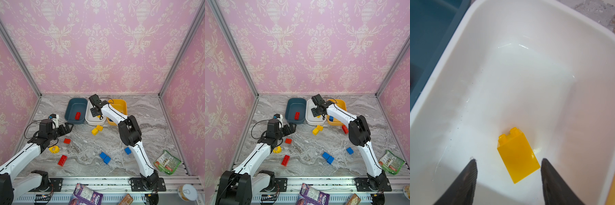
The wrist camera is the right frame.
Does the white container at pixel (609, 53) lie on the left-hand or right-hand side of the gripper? Right
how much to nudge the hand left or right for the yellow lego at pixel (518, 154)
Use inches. 0.5 in to the right
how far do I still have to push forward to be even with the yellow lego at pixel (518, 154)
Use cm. Approx. 2.1 cm
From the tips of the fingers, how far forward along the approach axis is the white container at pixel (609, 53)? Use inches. Approx. 2.2 in
